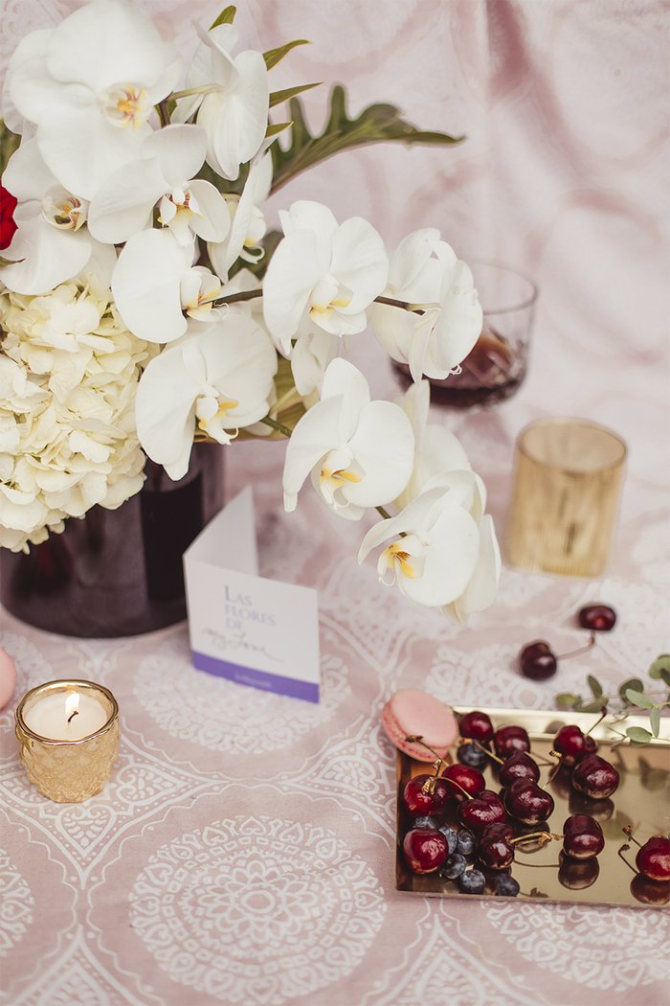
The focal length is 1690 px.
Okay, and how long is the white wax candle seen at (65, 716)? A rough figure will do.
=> Roughly 2 inches.
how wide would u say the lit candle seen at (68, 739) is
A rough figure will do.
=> My estimate is 2 inches.
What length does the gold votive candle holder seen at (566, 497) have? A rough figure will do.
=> Estimated 4 inches.
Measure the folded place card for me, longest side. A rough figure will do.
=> Maybe 4 inches.
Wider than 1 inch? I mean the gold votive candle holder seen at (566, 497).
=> Yes
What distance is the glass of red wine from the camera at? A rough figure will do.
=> It's about 44 inches away.
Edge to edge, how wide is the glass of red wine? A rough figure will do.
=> Roughly 4 inches.
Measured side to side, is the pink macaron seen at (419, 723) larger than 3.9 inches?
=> No
